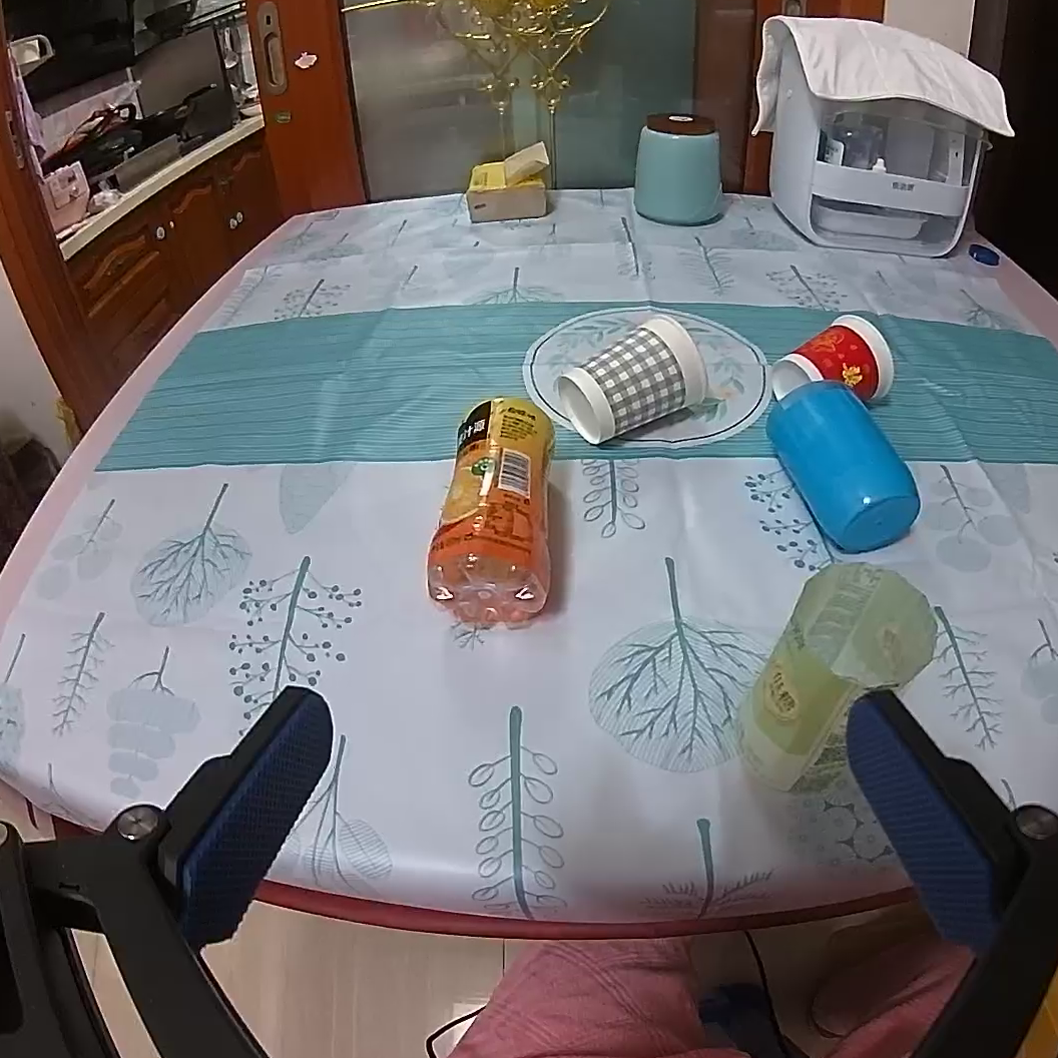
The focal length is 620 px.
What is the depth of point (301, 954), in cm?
72.6
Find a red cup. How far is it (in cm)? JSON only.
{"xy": [841, 360], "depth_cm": 43.3}
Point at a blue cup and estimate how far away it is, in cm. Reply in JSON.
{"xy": [844, 475], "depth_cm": 35.4}
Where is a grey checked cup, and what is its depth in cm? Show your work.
Pixel: (638, 380)
Edge pixels: (606, 346), (655, 422)
Size in pixels = √((655 - 606)² + (422 - 346)²) = 90 px
Physical size ≈ 6.4 cm
Depth = focal length · physical size / size in pixels = 620 · 6.4 / 90 = 44.1 cm
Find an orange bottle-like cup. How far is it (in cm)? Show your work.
Pixel: (495, 515)
Edge pixels: (441, 511), (547, 513)
Size in pixels = √((547 - 441)² + (513 - 511)²) = 106 px
Physical size ≈ 5.8 cm
Depth = focal length · physical size / size in pixels = 620 · 5.8 / 106 = 33.9 cm
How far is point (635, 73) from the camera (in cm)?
77.6
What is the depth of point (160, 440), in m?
0.464
